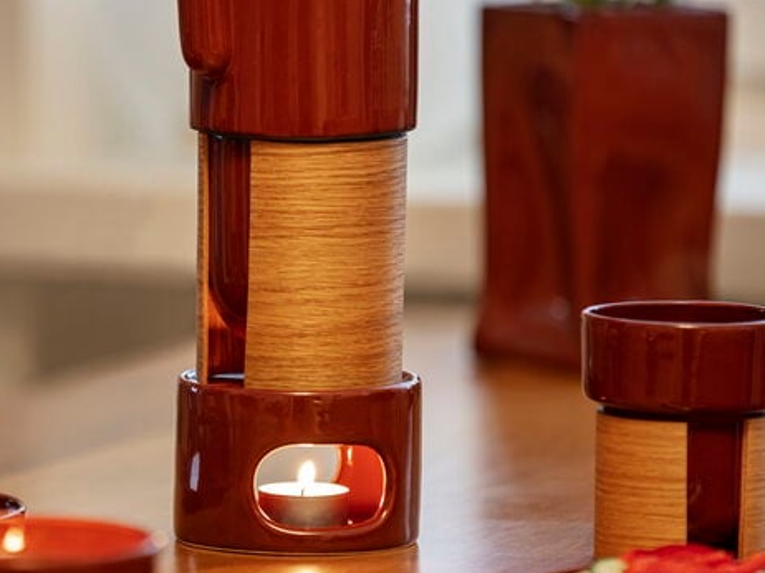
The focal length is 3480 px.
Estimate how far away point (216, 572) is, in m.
1.42
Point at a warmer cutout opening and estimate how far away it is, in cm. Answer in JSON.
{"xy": [320, 486], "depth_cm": 147.4}
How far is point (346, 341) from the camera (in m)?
1.45
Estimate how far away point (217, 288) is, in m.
1.47
